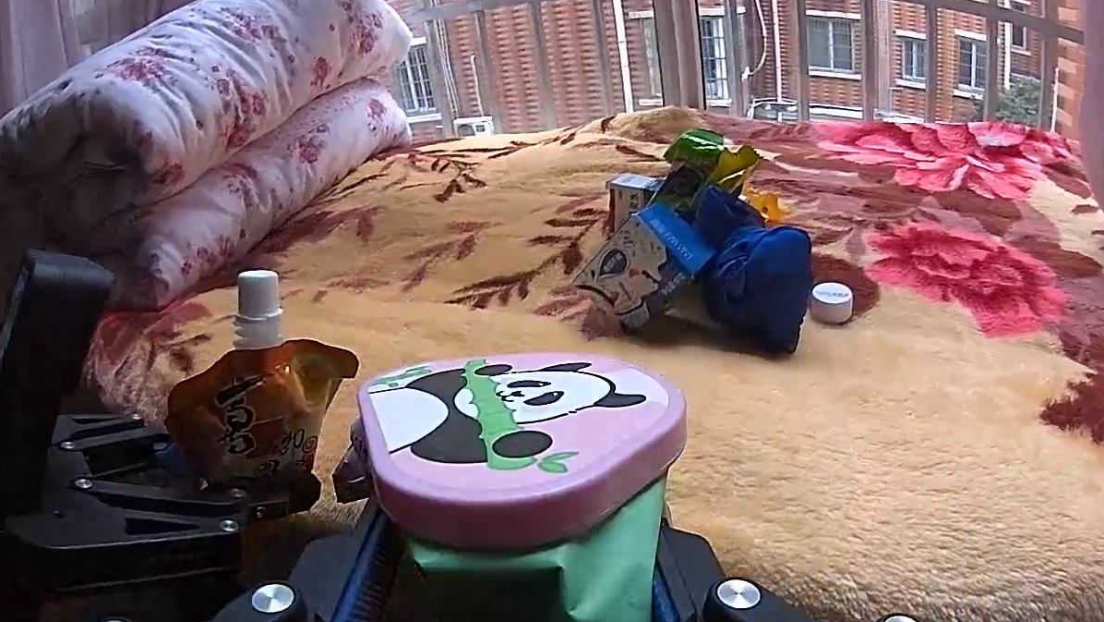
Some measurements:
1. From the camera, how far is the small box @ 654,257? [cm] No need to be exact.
About 33 centimetres
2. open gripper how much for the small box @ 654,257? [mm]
About 71 millimetres
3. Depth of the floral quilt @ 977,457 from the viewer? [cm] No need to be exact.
About 20 centimetres
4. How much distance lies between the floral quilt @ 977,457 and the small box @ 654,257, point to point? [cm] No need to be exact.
About 22 centimetres
